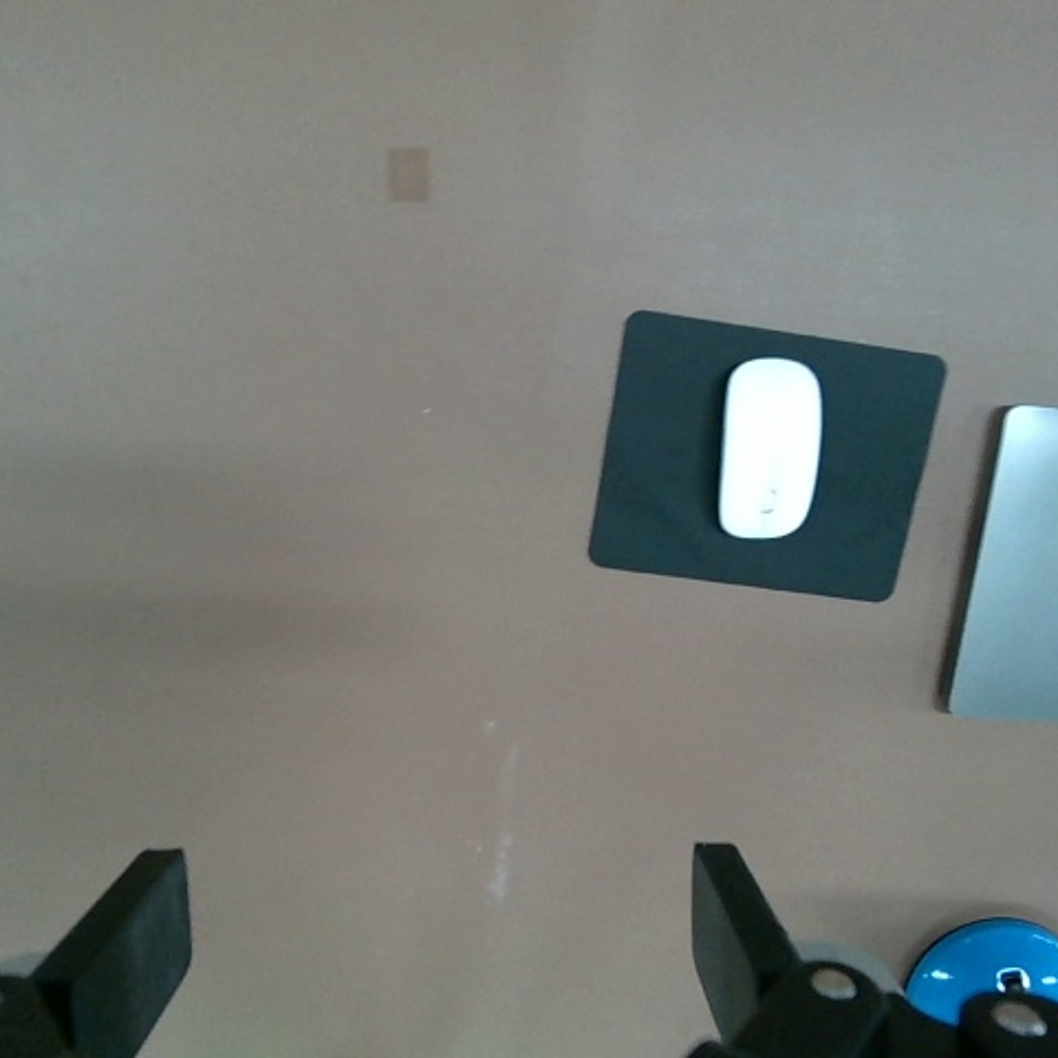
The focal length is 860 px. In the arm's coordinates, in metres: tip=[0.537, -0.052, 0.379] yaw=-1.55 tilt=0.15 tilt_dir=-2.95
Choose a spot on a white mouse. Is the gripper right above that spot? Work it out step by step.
White mouse: pixel (772, 417)
Going straight down, the gripper lands at: (465, 492)
Error right in the picture ≈ 0.187 m
Error up in the picture ≈ 0.046 m
Picture right, in the arm's axes = (cos(yaw), sin(yaw)) = (cos(-1.55), sin(-1.55)) = (0.021, -1.000)
Picture up, in the arm's axes = (-sin(yaw), cos(yaw)) = (1.000, 0.021)
Move = error right · picture right + error up · picture up = 0.187 · (0.021, -1.000) + 0.046 · (1.000, 0.021) = (0.050, -0.186) m
New position = tip + move = (0.537, -0.052) + (0.050, -0.186) = (0.587, -0.238) m
Length of the move = √(0.050² + (-0.186)²) = 0.193 m
Lined up (within 0.02 m)? 0.193 ≥ 0.02, so no
